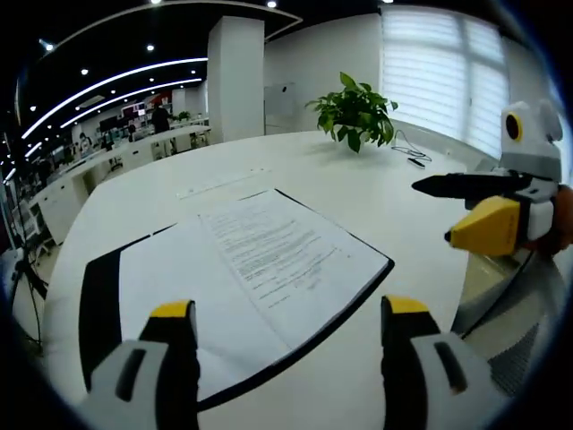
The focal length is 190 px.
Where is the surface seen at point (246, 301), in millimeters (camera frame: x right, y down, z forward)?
(-48, 98, 194)

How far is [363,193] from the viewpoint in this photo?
0.448 m

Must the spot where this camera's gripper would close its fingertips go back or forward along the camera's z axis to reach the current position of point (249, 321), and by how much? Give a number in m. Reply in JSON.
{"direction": "forward", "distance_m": 0.058}

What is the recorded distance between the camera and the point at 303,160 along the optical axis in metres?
0.664

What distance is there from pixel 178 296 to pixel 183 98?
7.664 metres

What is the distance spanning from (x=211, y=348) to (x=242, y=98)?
9.781ft

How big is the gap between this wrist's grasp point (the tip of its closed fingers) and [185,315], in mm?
69

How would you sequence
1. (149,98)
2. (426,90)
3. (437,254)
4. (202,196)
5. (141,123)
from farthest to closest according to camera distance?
(149,98)
(141,123)
(426,90)
(202,196)
(437,254)

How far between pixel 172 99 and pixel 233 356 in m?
7.707

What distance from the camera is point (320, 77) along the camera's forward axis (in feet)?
7.637

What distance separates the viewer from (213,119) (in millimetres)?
2500

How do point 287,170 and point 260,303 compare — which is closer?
point 260,303

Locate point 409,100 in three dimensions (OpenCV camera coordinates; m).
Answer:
(1.434, -1.350, 1.581)

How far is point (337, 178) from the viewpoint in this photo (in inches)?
20.56

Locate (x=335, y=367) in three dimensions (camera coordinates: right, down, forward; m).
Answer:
(0.046, 0.150, 0.135)

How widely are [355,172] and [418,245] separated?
35.7cm

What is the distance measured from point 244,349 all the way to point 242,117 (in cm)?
296.6

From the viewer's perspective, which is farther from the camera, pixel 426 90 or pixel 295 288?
pixel 426 90

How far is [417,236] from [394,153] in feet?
2.569

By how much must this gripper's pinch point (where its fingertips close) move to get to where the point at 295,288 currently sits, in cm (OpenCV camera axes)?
(0.4, 2.8, 9.5)

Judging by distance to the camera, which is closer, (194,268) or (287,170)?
(194,268)

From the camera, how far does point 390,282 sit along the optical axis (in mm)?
221

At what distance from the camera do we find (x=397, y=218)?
0.355 meters

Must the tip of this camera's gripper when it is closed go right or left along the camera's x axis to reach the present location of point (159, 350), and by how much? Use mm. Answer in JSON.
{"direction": "left", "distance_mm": 55}

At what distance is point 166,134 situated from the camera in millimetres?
2054

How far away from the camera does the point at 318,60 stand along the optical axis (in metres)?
2.220

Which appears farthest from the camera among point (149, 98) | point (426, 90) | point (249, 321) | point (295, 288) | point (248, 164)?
point (149, 98)
